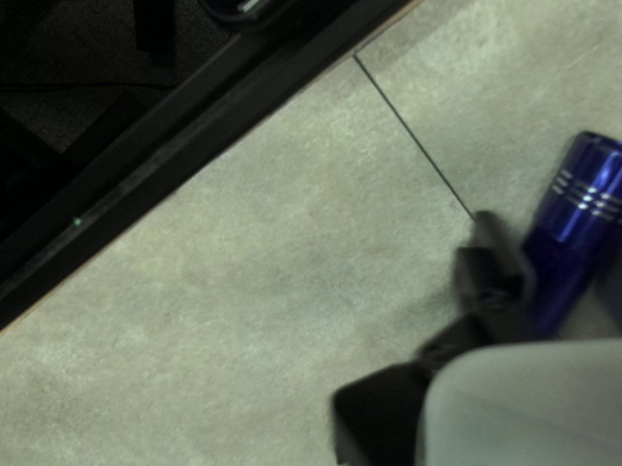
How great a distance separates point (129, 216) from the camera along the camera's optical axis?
156 mm

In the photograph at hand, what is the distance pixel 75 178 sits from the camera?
15.6 centimetres

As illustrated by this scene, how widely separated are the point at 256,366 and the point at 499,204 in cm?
10.6

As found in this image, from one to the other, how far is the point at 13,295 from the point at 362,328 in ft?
0.397

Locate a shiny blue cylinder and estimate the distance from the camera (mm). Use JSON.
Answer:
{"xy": [591, 198], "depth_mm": 125}

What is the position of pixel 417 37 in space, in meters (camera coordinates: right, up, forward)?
(0.028, 0.052, 0.125)

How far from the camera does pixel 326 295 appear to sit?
0.551ft

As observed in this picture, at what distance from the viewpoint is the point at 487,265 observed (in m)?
0.135

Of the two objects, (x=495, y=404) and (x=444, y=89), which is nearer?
(x=495, y=404)

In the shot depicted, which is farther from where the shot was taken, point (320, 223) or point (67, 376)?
point (67, 376)

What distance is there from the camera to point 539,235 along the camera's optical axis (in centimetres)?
13.8

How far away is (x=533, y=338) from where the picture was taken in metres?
0.100

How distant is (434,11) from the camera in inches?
4.81

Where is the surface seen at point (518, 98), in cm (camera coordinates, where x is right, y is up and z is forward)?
(5.9, 3.8, 13.2)

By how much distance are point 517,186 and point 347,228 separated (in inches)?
2.17

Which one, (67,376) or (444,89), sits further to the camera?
(67,376)

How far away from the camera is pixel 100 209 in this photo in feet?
0.521

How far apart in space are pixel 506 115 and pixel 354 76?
4.5 cm
